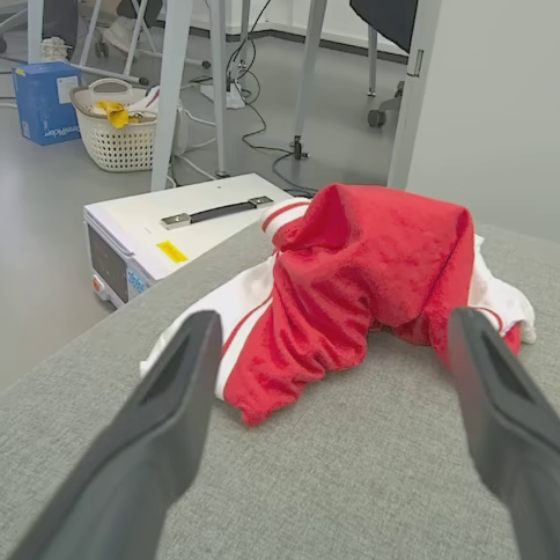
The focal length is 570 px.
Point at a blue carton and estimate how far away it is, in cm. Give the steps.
Location: (49, 80)
Edges: (46, 61), (46, 144)
Size in pixels = 144 - 61 = 83 px
Real size ≈ 19.3 cm
Depth = focal length * real size / size in pixels = 570 * 19.3 / 83 = 132.5 cm
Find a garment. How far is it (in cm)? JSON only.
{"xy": [377, 265], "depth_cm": 27.8}
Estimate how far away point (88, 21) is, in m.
1.971
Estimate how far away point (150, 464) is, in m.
0.078
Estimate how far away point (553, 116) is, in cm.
63.0
